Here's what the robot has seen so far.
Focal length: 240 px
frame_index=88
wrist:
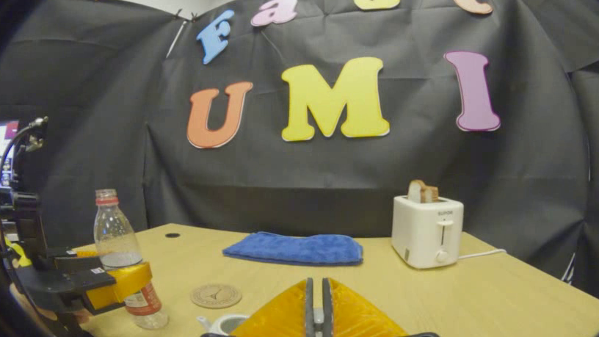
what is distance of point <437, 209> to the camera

16.7 inches from the camera.

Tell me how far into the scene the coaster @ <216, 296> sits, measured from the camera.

The coaster @ <216, 296> sits about 14.0 inches away.

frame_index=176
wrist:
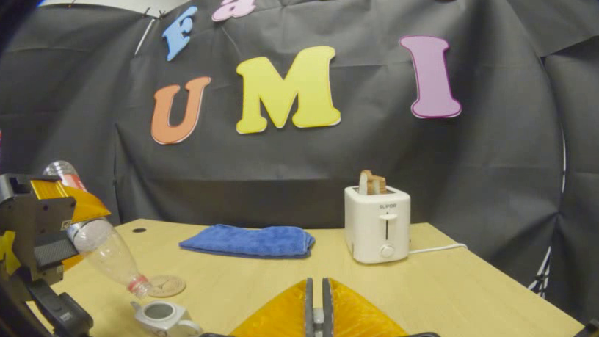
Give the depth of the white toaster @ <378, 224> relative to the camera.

It's about 17.8 inches away.

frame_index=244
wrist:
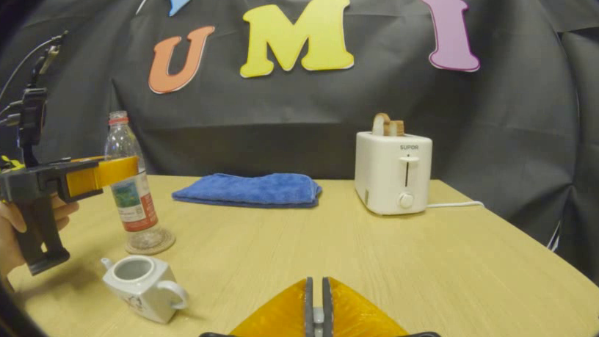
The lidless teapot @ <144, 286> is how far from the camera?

About 5.8 inches.

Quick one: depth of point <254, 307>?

That's 8.0 inches.

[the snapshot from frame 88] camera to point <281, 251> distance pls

The depth is 22.8 inches.

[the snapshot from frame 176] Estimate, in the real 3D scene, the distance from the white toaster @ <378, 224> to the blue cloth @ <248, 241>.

Around 14.0 inches.

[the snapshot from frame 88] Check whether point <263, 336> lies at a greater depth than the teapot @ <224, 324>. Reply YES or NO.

NO

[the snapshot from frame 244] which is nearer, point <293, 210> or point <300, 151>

It looks like point <293, 210> is nearer.

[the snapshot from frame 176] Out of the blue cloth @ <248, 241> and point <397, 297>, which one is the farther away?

The blue cloth @ <248, 241>, it's more distant.

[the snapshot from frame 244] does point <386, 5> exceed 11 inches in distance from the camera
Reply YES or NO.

YES

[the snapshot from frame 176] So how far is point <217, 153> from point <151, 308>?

approx 27.0 inches

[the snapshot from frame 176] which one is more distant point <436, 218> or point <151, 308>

That would be point <436, 218>.

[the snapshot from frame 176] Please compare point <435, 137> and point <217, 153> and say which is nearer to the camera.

Closer: point <435, 137>

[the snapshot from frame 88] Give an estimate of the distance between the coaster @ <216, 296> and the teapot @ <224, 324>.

About 7.4 inches.

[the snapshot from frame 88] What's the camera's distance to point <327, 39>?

Estimated at 31.7 inches.

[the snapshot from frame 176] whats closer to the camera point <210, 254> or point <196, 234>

Point <210, 254>.

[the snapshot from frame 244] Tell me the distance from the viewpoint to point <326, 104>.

That's 25.8 inches.

